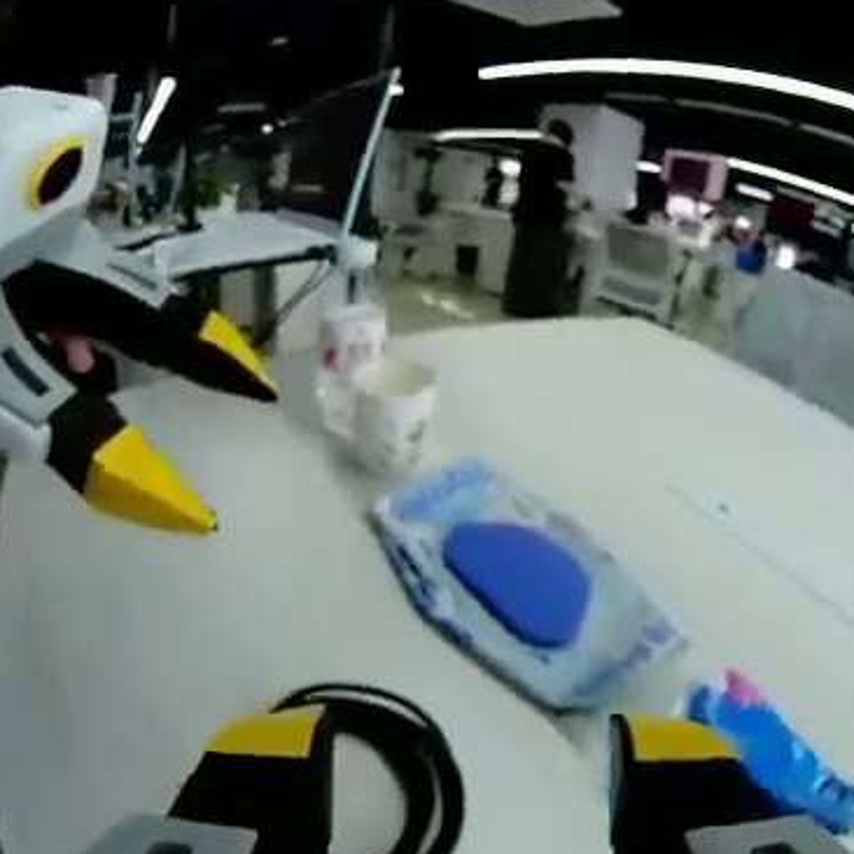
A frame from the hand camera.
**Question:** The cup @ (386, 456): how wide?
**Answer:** ~5.8 cm

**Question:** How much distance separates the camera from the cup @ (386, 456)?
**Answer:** ~38.0 cm

